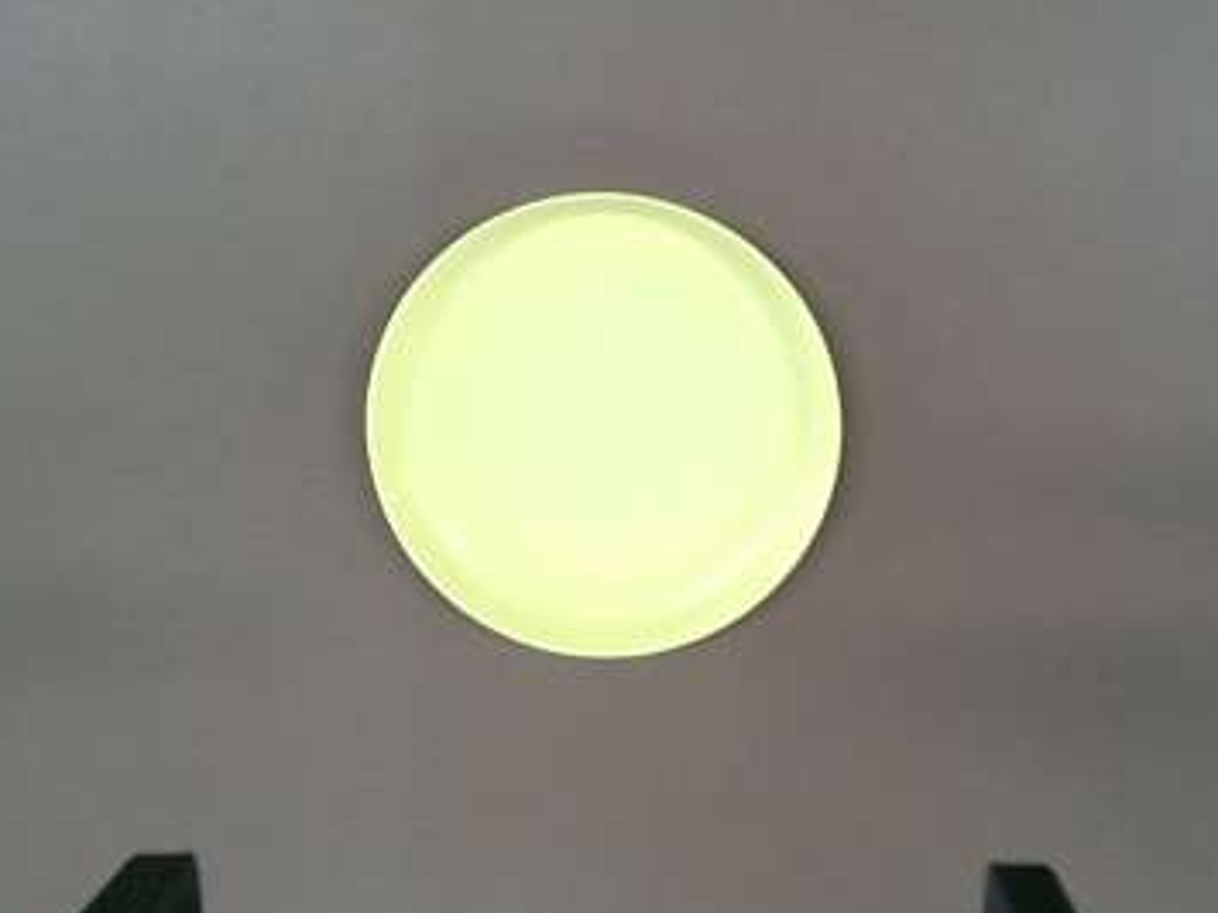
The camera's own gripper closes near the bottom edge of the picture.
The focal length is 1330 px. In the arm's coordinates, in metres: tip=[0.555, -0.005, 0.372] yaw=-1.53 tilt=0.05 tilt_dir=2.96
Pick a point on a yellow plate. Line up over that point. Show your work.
Yellow plate: pixel (605, 382)
Going straight down, the gripper lands at: (668, 411)
Gap right in the picture ~ -0.025 m
Gap up in the picture ~ 0.012 m
Picture right, in the arm's axes = (cos(yaw), sin(yaw)) = (cos(-1.53), sin(-1.53)) = (0.041, -0.999)
Picture up, in the arm's axes = (-sin(yaw), cos(yaw)) = (0.999, 0.041)
Move = gap right * picture right + gap up * picture up = -0.025 * (0.041, -0.999) + 0.012 * (0.999, 0.041) = (0.011, 0.025) m
Target = tip + move = (0.555, -0.005) + (0.011, 0.025) = (0.566, 0.020) m
Distance to move = sqrt(0.011**2 + 0.025**2) = 0.027 m
Already lined up (within 0.02 m)? 0.027 >= 0.02, so no
